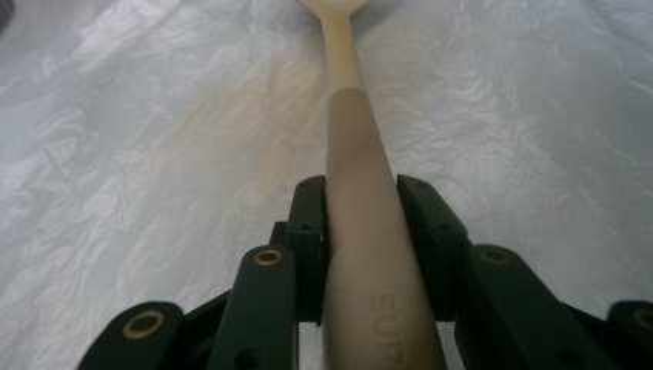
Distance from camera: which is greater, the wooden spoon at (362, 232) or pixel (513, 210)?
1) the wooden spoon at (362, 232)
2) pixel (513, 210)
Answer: 2
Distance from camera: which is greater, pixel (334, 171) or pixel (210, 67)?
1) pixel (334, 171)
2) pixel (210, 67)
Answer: 2
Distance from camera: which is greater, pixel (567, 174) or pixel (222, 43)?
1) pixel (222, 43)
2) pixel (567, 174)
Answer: 1
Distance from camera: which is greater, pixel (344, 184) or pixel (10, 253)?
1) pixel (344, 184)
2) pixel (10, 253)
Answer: 2
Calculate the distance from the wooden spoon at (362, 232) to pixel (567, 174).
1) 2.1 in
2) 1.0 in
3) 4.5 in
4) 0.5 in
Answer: 3
